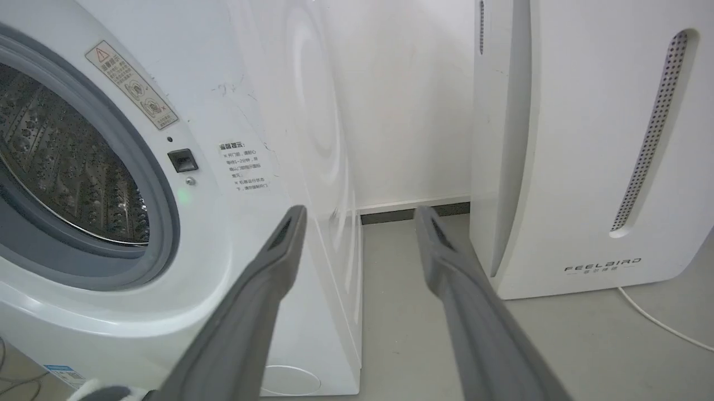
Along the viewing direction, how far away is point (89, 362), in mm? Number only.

464

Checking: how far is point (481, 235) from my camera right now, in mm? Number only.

631

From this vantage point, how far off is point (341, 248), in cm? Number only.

48.4

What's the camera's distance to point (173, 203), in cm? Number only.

29.7

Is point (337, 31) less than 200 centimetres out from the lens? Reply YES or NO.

YES

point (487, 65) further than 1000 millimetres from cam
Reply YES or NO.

NO

